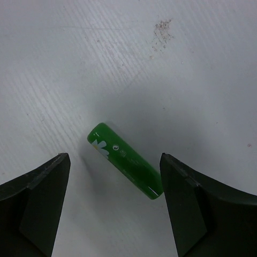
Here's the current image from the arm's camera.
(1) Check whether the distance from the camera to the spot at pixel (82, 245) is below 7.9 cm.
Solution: no
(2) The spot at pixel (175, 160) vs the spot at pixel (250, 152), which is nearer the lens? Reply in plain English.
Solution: It looks like the spot at pixel (175, 160) is nearer.
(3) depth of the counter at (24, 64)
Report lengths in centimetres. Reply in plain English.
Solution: The counter at (24, 64) sits about 15.7 cm away.
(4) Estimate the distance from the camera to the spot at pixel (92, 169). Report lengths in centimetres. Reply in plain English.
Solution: It's about 17.0 cm away.
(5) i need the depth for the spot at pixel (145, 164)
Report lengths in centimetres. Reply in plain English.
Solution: The depth is 15.7 cm.
